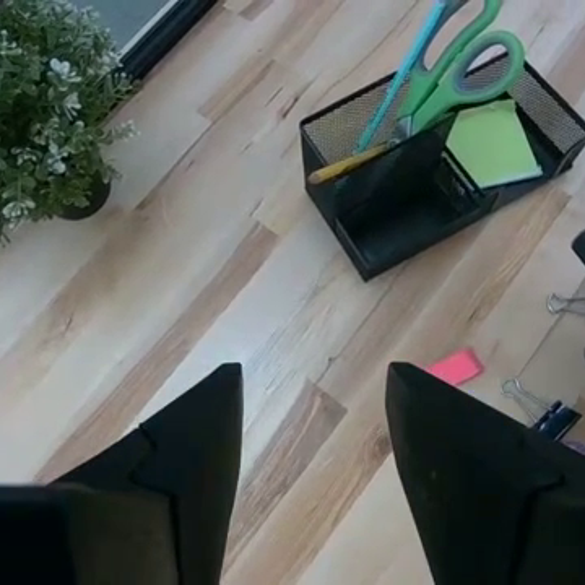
The gripper must shift which way to line up with the yellow pencil @ (x=351, y=161), left or right? right
How should the jaws travel relative to themselves to get to the lime-green notepad @ (x=493, y=145)? Use cm. Digits only. Positive means right and up and forward. 18.3, 2.4, 38.0
fingertips to the yellow pencil @ (x=351, y=161), forward component along the approach axis only? Use cm. Digits only. 29.5
